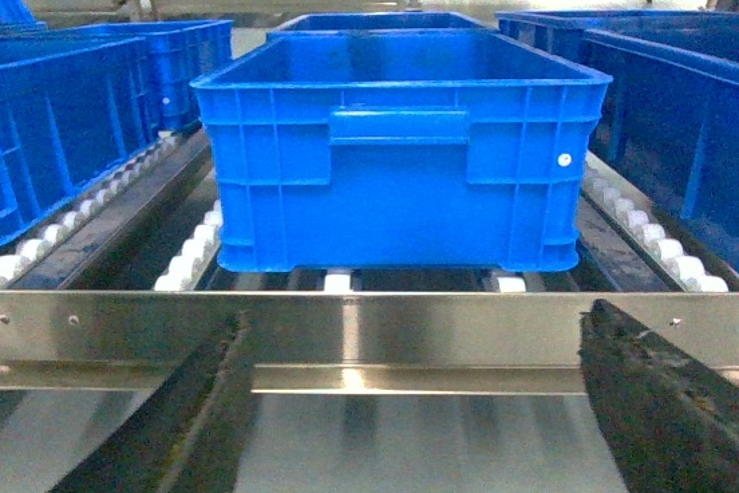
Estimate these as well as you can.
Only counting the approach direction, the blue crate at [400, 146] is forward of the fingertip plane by 0.309m.
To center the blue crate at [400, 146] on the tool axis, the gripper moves 0.020m to the right and 0.085m down.
